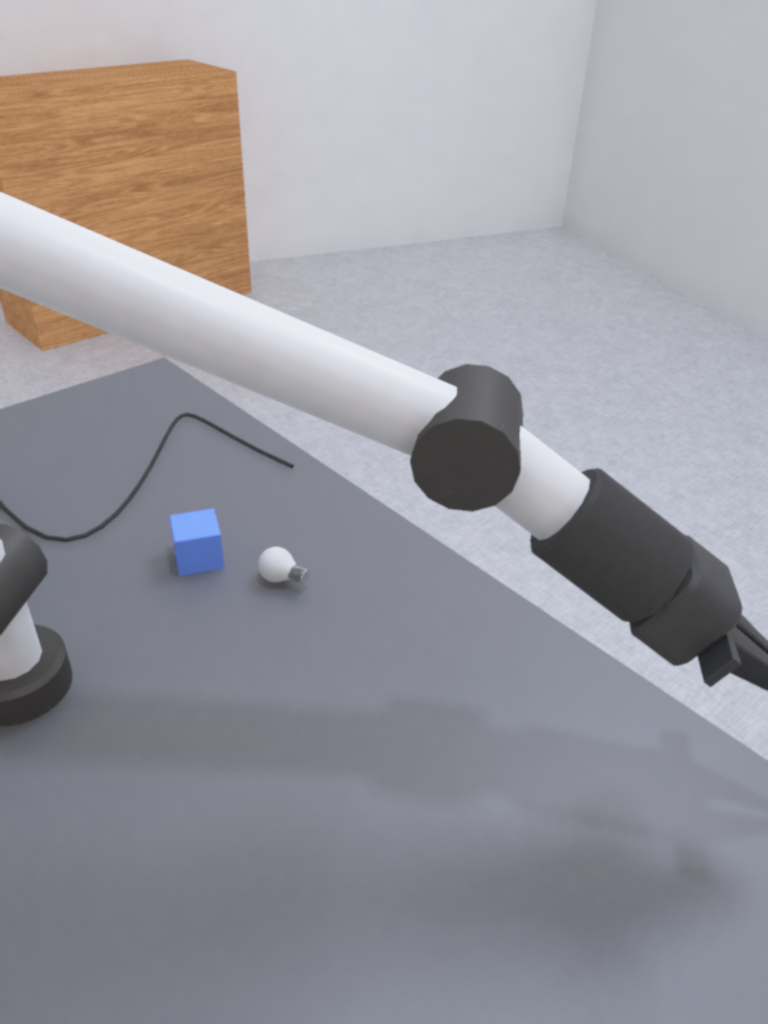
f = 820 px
The estimated depth of the bulb at x=281, y=566 from the camera is 722 mm.
As for the point at x=371, y=312 and the block at x=197, y=542, the farther away is the point at x=371, y=312.
Relative to the camera, the point at x=255, y=312 sits at a depth of 430 mm.
The block at x=197, y=542 and the point at x=18, y=161 sit about 2349 mm from each other.
The depth gap between the point at x=24, y=45 and the farther point at x=585, y=253 is 981 mm.
From the viewpoint of this photo, the point at x=18, y=161 is 2551 mm away.
Judging by eye, the point at x=199, y=529 is 735 mm from the camera.
